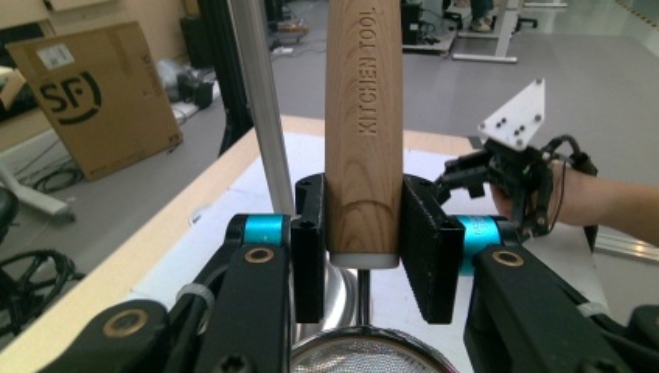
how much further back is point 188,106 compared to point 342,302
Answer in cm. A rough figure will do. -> 197 centimetres
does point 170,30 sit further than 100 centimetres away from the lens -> Yes
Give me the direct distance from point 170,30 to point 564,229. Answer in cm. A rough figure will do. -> 321 centimetres
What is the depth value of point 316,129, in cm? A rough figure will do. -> 71 centimetres
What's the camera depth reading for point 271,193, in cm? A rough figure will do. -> 27 centimetres
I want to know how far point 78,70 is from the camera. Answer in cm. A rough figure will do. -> 148 centimetres
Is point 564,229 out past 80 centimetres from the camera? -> No
